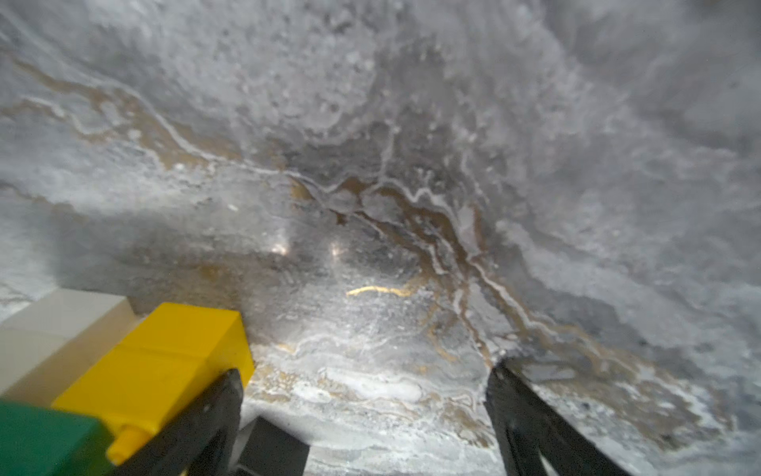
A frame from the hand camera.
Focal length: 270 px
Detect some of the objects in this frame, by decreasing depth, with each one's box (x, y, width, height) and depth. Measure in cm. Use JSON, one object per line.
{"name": "black block", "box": [235, 417, 75, 59], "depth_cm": 12.5}
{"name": "yellow block", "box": [52, 303, 202, 161], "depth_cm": 8.1}

